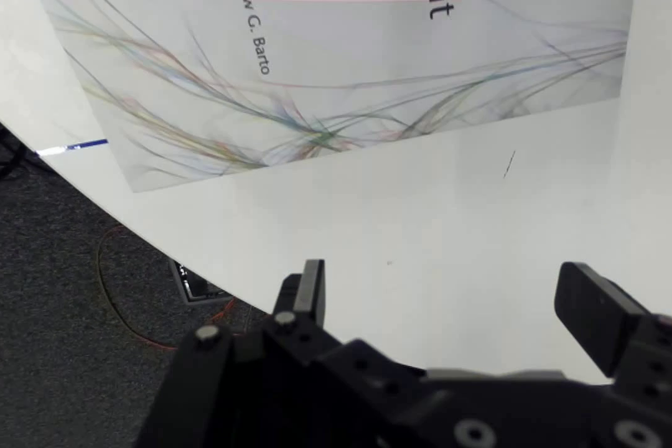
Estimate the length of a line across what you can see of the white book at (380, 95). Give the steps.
Physical size: about 23.6 cm
Edge pixels: (89, 95), (617, 95)
Size in pixels = 617 - 89 = 528 px
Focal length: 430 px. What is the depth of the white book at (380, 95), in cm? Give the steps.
Distance from the camera = focal length * physical size / size in pixels = 430 * 23.6 / 528 = 19.2 cm
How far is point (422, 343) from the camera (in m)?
0.374
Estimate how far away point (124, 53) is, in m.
0.170
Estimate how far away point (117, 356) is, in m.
1.271
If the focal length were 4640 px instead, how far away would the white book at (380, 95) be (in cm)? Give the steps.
Distance from the camera = focal length * physical size / size in pixels = 4640 * 23.6 / 528 = 207.4 cm
